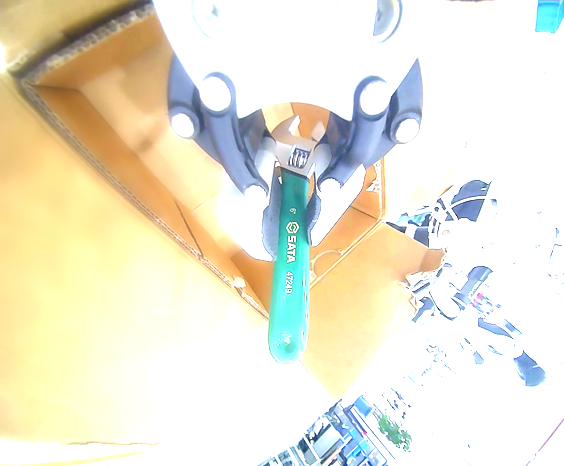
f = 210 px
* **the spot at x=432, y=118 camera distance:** 23.0 cm
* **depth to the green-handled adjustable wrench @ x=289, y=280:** 11.8 cm
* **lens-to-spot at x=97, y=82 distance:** 18.5 cm
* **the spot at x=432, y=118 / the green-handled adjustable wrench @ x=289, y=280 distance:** 25.1 cm
